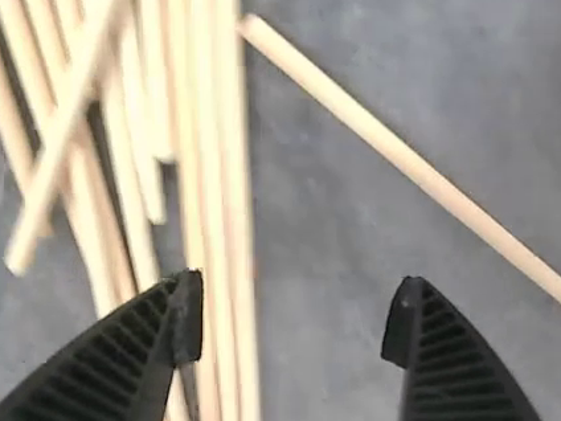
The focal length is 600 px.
lens-to-surface at (91, 366) distance ... 10 centimetres.
the surface at (5, 60) distance from the surface at (316, 95) ... 7 centimetres.
shallower of the surface at (0, 122) and the surface at (261, 258) ... The surface at (0, 122).
depth reading for the surface at (379, 229) ... 17 centimetres.
the surface at (261, 258) ↔ the surface at (91, 366) distance ... 7 centimetres.
dist the surface at (371, 242) to the surface at (0, 122) ... 10 centimetres.
the surface at (371, 242) or the surface at (5, 60) nearer camera ... The surface at (5, 60).
the surface at (316, 95) z distance from camera ... 15 centimetres.
